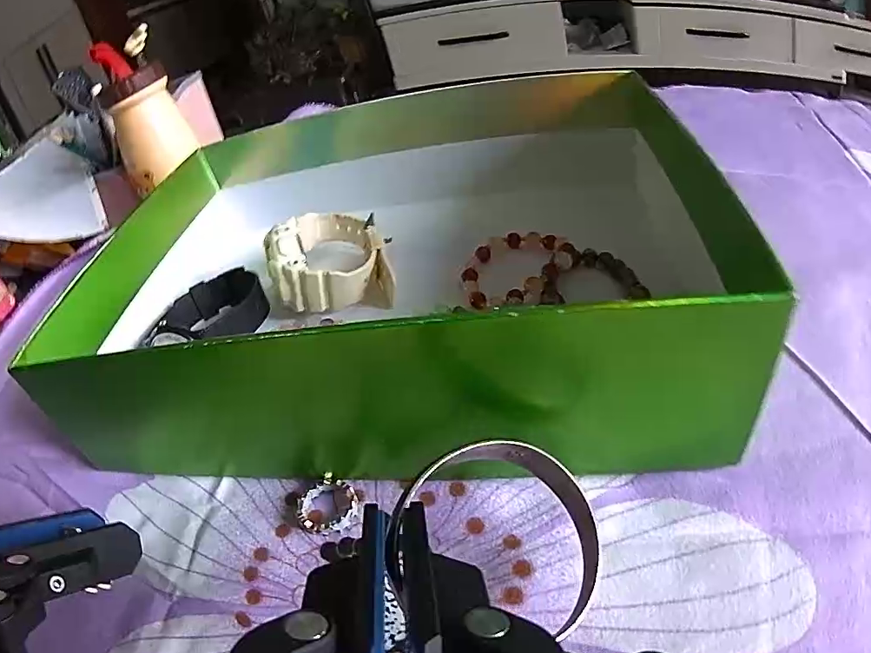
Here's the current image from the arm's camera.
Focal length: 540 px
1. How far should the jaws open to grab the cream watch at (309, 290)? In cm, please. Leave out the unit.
5.9
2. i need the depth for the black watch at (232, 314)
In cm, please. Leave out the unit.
24.8
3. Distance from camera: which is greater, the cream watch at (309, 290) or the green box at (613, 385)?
cream watch
